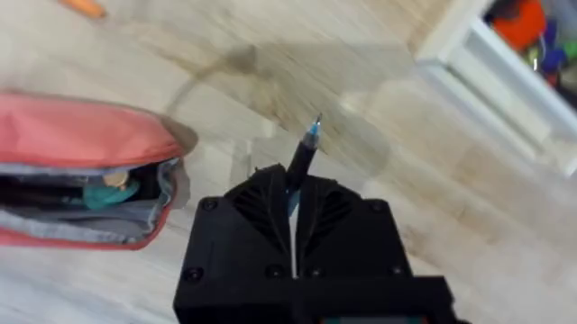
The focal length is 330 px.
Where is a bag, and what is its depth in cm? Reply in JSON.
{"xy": [91, 153], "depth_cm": 21.1}
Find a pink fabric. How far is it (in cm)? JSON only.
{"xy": [63, 133], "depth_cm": 20.9}
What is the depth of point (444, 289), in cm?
9.8
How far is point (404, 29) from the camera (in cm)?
29.7
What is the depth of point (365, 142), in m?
0.32
